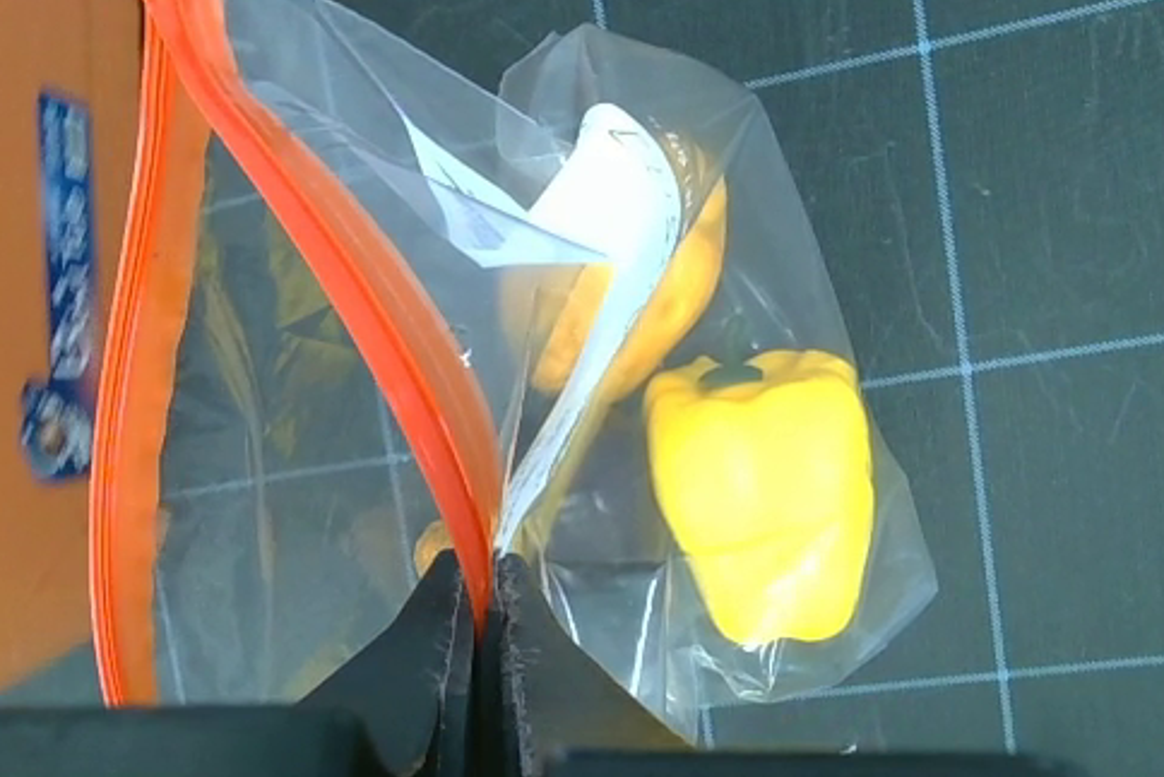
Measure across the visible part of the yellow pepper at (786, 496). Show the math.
Physical size ≈ 6.2 cm
Opposite edges: (661, 508), (872, 488)
Apparent size = sqrt((872 - 661)^2 + (508 - 488)^2) = 212 px
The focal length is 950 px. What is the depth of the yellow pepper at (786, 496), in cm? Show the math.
Distance = focal length * physical size / apparent size = 950 * 6.2 / 212 = 27.8 cm
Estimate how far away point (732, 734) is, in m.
0.352
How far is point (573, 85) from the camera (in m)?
0.334
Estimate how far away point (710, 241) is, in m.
0.323
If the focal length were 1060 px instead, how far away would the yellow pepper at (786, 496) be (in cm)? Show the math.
Distance = focal length * physical size / apparent size = 1060 * 6.2 / 212 = 31.0 cm
